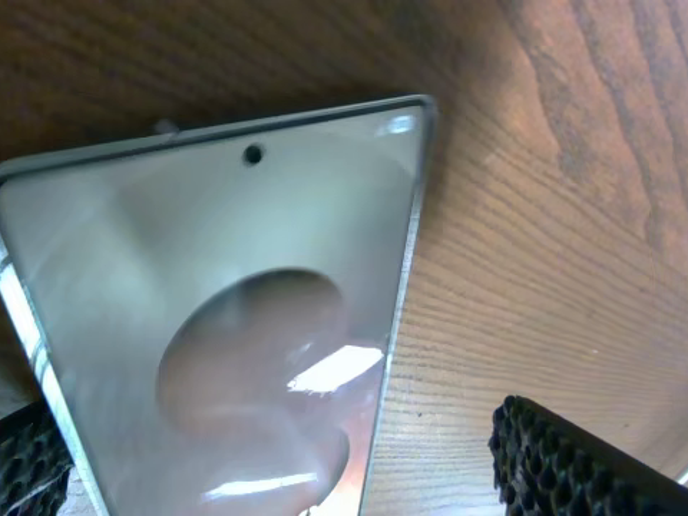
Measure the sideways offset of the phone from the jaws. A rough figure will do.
14 millimetres to the left.
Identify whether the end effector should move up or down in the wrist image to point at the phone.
Up.
